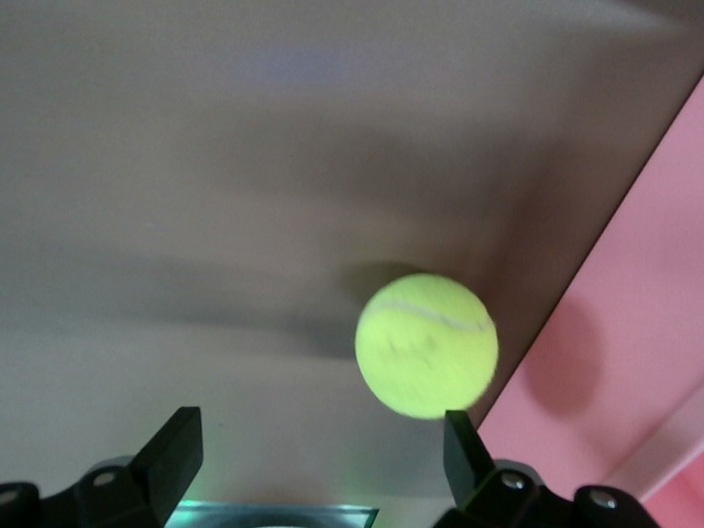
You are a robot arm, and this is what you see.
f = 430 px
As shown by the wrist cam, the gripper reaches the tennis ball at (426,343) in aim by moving up.
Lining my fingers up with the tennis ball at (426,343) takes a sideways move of 42 millimeters to the right.
